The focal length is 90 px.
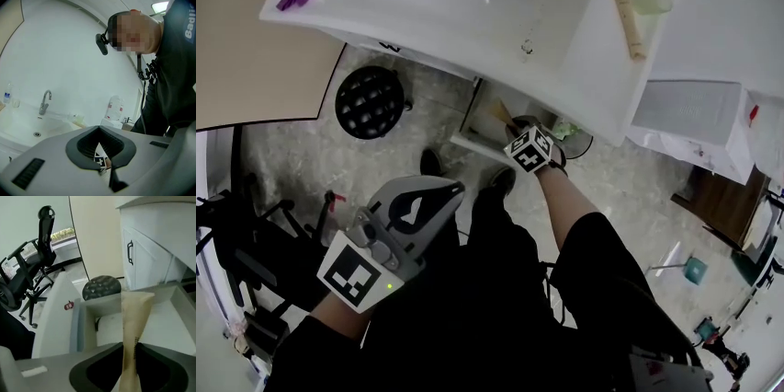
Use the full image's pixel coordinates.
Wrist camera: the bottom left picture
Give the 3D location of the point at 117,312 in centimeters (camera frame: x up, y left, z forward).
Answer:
(-4.8, -4.8, 22.6)

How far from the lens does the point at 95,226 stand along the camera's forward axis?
855 millimetres

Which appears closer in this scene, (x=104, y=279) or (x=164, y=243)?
(x=164, y=243)

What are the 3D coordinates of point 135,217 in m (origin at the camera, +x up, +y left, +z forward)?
(0.301, -0.113, 0.269)

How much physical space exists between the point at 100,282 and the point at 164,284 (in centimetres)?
68.4

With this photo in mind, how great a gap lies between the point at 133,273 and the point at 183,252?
1.410 ft

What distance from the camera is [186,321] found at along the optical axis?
0.123 metres

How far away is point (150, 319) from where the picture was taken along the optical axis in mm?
180

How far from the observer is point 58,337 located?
0.127m

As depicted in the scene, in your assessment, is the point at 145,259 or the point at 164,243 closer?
the point at 164,243

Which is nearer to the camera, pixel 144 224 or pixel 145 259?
pixel 144 224

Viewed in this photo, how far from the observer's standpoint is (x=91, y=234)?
0.912 metres

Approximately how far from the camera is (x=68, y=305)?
172 mm

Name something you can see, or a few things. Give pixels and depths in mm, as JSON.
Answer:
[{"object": "open drawer", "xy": [78, 328], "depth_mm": 169}, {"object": "tan paper packet", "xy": [135, 322], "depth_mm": 93}]

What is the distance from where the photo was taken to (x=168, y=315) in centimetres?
16.5

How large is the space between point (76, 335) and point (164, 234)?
0.252 metres

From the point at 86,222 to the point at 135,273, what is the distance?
80.5cm

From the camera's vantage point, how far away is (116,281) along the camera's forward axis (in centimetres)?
80.5
